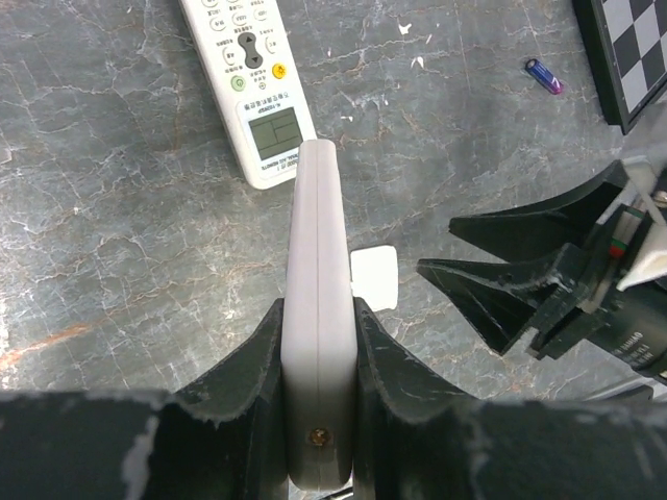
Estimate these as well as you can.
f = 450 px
The small white battery cover at x=375, y=277 or the point at x=490, y=291: which one is nearer the camera?
Answer: the point at x=490, y=291
Camera-to-remote control at x=255, y=92 range?
Answer: approx. 24.4 cm
Distance from camera: which is greater, the point at x=427, y=148 or the point at x=399, y=354?
Answer: the point at x=427, y=148
What depth does the camera see the point at x=144, y=383 at?
Answer: approx. 26.4 cm
Can you estimate how far the remote control at x=255, y=92 is from the point at x=391, y=101?
Answer: approx. 11.1 cm
What depth would a depth sensor at the camera report for the point at x=471, y=307?
Answer: approx. 29.2 cm
